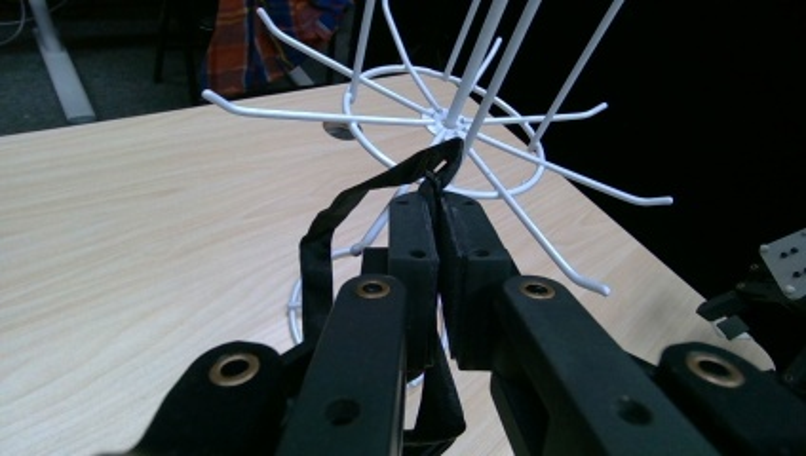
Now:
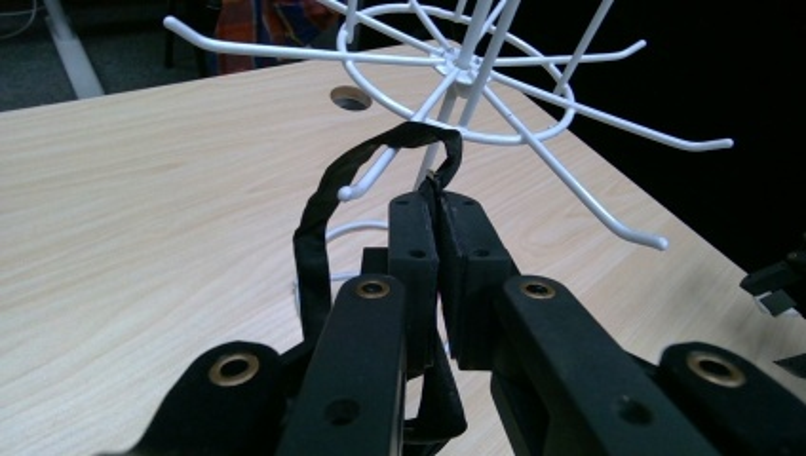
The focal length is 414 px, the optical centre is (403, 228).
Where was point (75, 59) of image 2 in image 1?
[62, 73]
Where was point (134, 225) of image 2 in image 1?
[135, 248]
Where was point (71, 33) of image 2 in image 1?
[59, 46]
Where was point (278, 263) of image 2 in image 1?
[273, 286]
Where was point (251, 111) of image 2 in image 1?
[248, 138]
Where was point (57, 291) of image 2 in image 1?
[62, 312]
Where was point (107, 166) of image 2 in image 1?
[109, 190]
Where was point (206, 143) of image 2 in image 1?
[204, 169]
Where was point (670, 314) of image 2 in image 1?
[635, 337]
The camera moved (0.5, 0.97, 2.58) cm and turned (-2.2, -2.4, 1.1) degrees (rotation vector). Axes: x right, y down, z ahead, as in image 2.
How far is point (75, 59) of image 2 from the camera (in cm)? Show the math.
Match in image 1: (62, 73)
Lens distortion: small
Corrected for the turn = (62, 73) rotated by (2.2, 2.4, -1.1) degrees = (83, 66)
Shift in x = 83 - 75 = 8 px, too small to triangulate
Depth ≈ 133.6 cm
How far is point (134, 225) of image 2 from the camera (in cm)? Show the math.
Match in image 1: (135, 248)
Lens distortion: small
Corrected for the turn = (135, 248) rotated by (2.2, 2.4, -1.1) degrees = (160, 237)
Shift in x = 160 - 134 = 26 px
Pixels from centre = 160 - 403 = -243 px
Depth = (focal length × move right - pixels from centre × move ahead) / shift = (414 × 0.5 - (-243) × 2.58) / 26 = (207 - (-626.94)) / 26 = 833.94 / 26 = 32.1 cm
